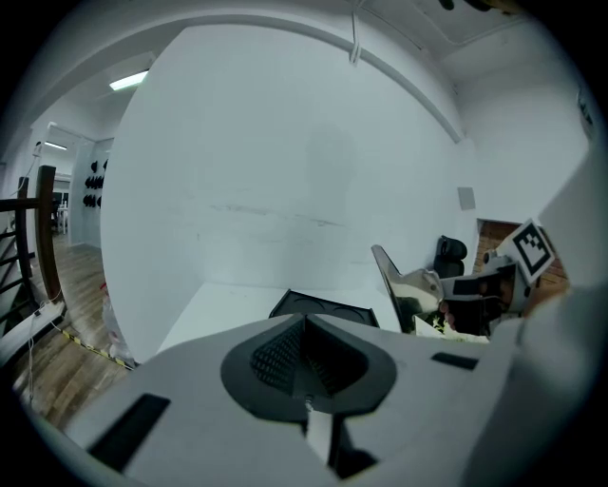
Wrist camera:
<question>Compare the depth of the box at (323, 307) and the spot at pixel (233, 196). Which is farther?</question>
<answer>Probably the spot at pixel (233, 196).</answer>
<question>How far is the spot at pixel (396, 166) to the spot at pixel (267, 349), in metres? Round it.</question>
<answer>My estimate is 0.86 m.</answer>
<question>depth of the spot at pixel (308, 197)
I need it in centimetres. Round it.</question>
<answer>It's roughly 52 cm from the lens.</answer>
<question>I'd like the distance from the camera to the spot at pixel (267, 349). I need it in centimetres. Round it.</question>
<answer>Close to 6 cm.</answer>
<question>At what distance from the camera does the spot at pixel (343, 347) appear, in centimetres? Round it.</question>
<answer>The depth is 6 cm.</answer>
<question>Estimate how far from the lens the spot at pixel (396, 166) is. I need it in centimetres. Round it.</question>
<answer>It's 61 cm away.</answer>
